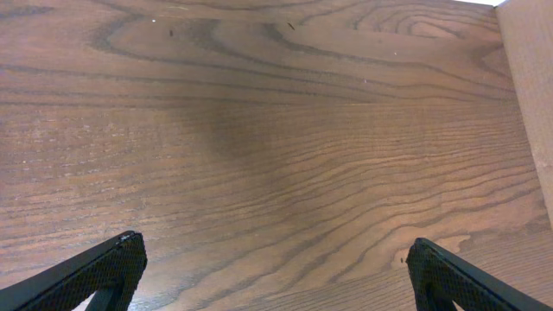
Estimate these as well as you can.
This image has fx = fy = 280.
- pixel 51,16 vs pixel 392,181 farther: Pixel 392,181
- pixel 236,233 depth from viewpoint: 265 millimeters
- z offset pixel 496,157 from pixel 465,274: 319 millimeters
